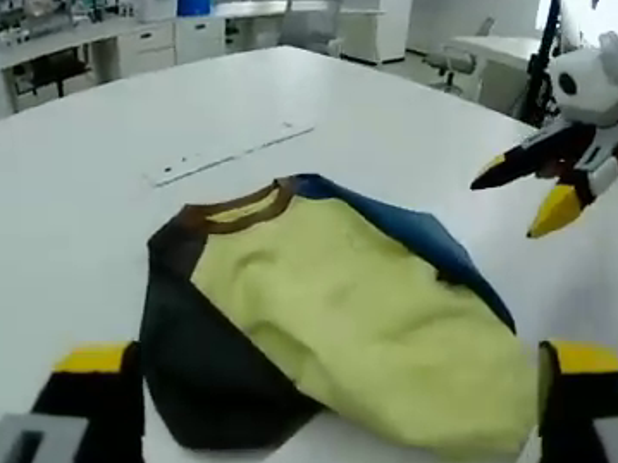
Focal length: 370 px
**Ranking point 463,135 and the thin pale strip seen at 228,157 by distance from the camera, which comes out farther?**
point 463,135

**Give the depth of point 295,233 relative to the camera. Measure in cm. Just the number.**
38.4

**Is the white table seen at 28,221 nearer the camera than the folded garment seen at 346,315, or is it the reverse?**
folded garment

